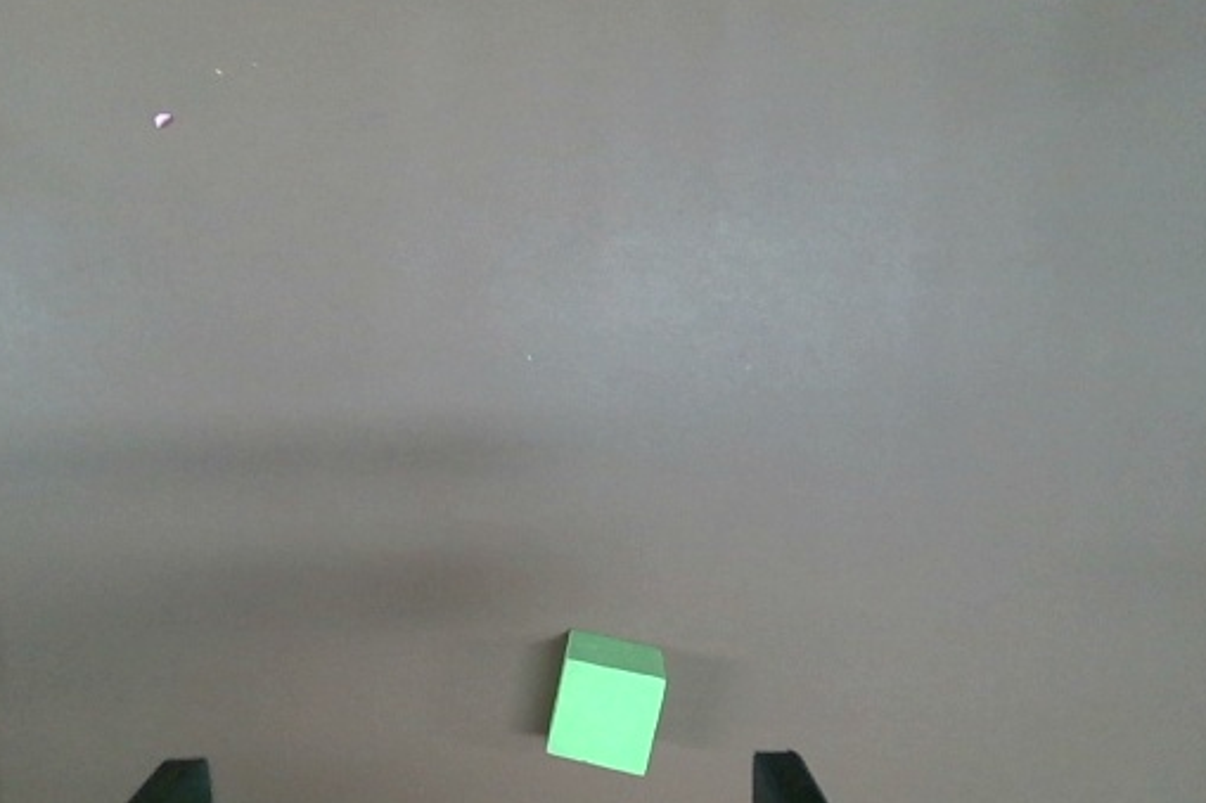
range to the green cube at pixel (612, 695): 54 centimetres
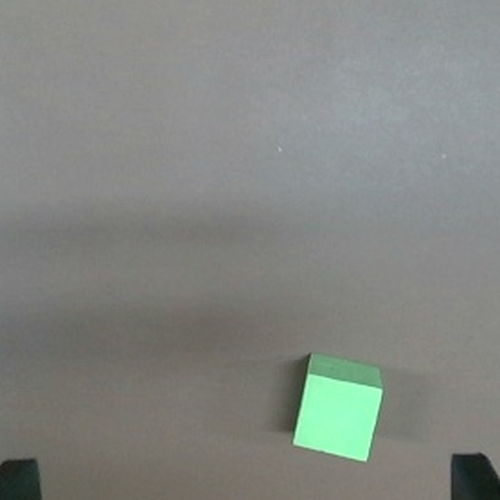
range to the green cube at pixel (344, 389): 54 centimetres
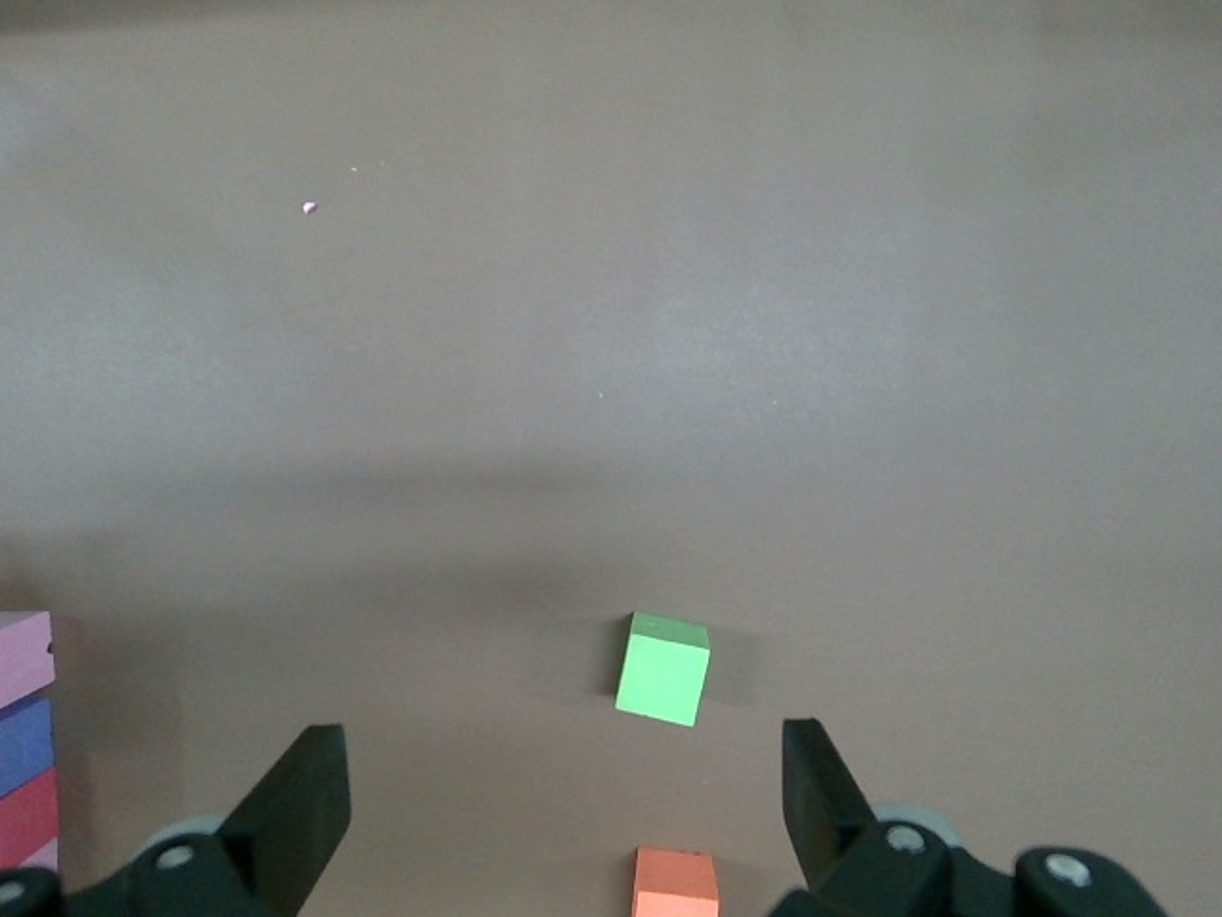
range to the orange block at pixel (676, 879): 58 centimetres
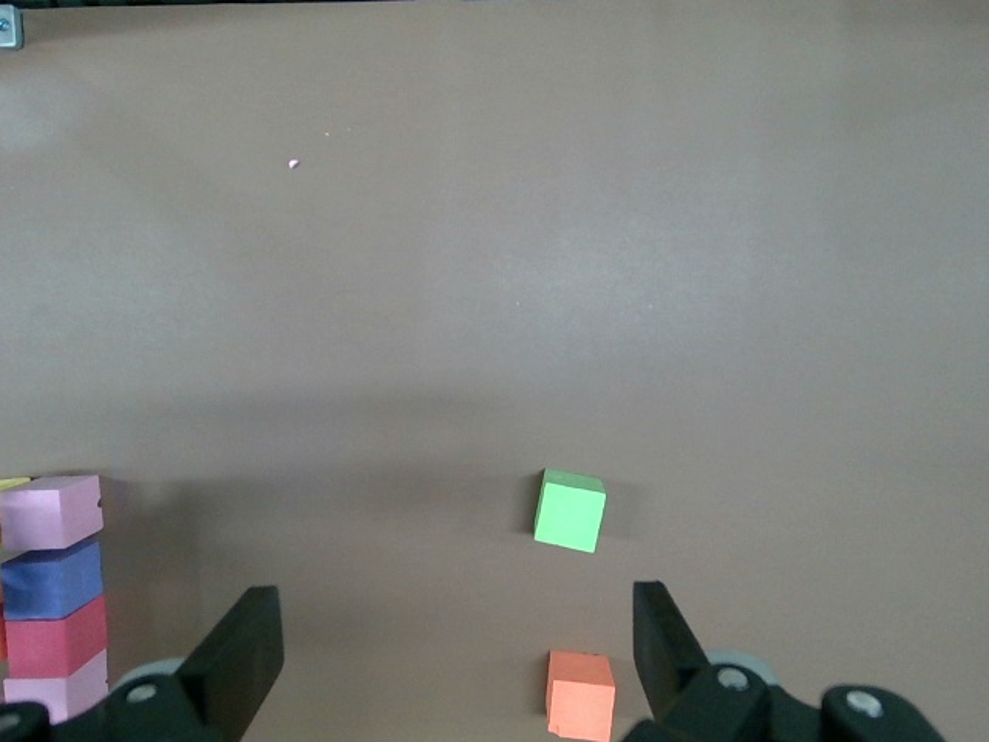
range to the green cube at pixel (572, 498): 58 centimetres
